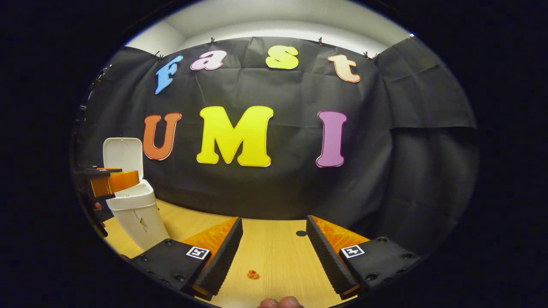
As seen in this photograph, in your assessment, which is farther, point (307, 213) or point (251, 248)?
point (307, 213)

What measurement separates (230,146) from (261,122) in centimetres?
18.6

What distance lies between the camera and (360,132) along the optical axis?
0.616 m

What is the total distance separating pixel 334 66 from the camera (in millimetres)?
627

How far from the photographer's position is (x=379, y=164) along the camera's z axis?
1.992ft

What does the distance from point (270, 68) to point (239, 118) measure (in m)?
0.392

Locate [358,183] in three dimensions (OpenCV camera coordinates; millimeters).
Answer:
(454, 157, 626)

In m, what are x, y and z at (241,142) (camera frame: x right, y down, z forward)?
(-0.149, -0.079, 0.599)

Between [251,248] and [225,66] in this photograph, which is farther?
[225,66]

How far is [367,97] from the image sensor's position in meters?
0.619

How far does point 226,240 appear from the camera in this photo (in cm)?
9.0

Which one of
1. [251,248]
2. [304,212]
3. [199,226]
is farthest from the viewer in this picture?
[304,212]

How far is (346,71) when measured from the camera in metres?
0.628

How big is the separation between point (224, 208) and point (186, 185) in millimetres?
252

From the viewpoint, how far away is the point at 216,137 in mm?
591

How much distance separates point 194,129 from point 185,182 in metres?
0.317

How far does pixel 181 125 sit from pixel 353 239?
2.571 ft

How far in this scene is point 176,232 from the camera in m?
0.409

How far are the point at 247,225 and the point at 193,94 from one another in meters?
0.837

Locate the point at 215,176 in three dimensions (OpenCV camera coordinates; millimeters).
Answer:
(-284, 100, 608)

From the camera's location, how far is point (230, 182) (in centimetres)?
61.5

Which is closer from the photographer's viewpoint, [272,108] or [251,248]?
[251,248]

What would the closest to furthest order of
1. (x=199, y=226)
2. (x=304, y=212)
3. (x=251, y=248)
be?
1. (x=251, y=248)
2. (x=199, y=226)
3. (x=304, y=212)
